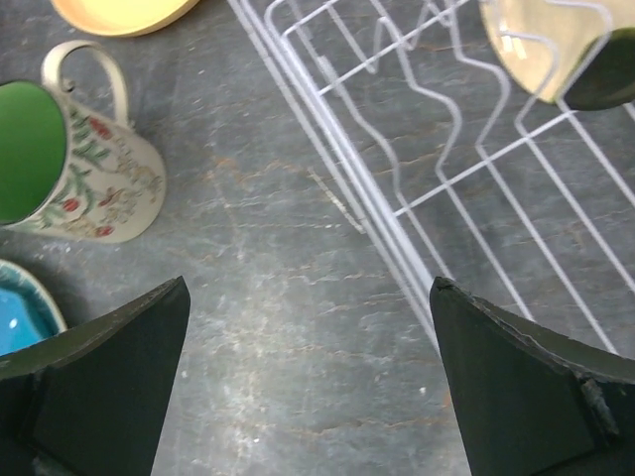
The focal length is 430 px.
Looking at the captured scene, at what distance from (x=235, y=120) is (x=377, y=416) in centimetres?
26.3

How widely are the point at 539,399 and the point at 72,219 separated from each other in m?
0.310

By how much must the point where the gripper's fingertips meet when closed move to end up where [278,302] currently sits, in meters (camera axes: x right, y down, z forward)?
(-0.028, 0.034, 0.190)

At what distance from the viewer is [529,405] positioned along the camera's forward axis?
0.083 metres

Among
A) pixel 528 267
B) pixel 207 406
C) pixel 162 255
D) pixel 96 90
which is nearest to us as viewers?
pixel 528 267

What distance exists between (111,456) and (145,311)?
0.034m

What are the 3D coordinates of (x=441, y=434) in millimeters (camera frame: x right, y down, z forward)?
(86, 138, 299)

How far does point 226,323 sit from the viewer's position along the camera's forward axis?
0.348m

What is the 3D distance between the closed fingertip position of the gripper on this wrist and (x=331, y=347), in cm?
18.7

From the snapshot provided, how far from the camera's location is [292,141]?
13.86 inches

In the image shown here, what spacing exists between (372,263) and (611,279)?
15.9 centimetres

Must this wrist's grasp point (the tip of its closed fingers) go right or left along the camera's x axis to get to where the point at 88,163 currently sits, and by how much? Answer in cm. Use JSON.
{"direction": "left", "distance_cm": 15.2}

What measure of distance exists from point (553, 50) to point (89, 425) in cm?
32.6

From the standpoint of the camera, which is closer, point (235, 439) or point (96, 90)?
point (235, 439)

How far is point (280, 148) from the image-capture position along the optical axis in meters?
0.354

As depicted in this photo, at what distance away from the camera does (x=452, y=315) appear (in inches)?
5.00

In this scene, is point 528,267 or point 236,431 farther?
point 236,431

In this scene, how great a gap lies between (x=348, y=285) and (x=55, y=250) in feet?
0.924

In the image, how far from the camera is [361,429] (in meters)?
0.312

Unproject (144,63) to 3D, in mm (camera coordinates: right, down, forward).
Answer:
(-162, -163, 398)

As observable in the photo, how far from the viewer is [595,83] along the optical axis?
0.835 feet

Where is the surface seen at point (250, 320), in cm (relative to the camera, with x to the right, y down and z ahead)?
(-5.4, 6.6, 34.3)

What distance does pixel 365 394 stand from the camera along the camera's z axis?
1.031 feet

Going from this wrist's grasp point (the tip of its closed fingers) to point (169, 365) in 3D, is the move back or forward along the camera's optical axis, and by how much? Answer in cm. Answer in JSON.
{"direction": "back", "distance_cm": 2.1}

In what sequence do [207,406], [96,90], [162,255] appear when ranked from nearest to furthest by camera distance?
[207,406] < [162,255] < [96,90]

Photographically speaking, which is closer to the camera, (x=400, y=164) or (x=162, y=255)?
(x=400, y=164)

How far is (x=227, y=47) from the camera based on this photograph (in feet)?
1.241
